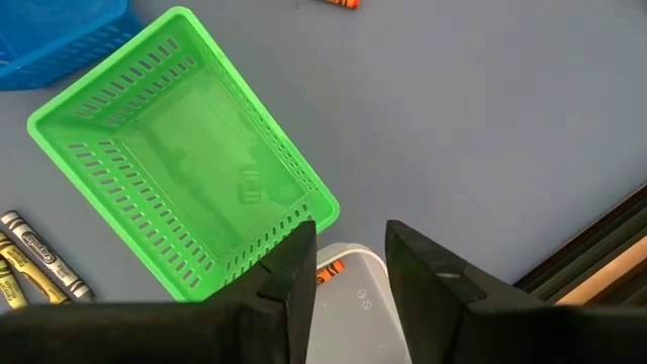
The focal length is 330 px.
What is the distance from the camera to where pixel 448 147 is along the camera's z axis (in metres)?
0.26

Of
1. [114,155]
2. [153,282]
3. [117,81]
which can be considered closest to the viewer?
[117,81]

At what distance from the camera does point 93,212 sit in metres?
0.24

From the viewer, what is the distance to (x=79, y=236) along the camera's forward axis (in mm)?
242

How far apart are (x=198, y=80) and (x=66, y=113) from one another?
0.08 m

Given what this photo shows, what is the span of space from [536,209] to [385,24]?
190mm

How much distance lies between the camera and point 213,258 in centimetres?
24.5

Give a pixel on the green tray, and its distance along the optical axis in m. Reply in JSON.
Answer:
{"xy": [173, 173], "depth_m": 0.243}

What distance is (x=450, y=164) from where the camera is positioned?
257 millimetres

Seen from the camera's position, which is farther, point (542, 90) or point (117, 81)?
point (542, 90)

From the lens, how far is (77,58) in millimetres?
207

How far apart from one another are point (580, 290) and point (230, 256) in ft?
0.90

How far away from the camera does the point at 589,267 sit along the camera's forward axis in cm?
26.0

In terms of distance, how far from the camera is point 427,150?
0.26m

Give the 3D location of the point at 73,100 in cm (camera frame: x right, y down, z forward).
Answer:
(-14.2, -4.6, 18.6)

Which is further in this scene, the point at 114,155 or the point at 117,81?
the point at 114,155

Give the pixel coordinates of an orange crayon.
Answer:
[332,268]

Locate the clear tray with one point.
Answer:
(348, 302)

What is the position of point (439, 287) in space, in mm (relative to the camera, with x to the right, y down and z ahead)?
(25, 22, 69)

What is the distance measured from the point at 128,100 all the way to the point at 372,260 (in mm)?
209
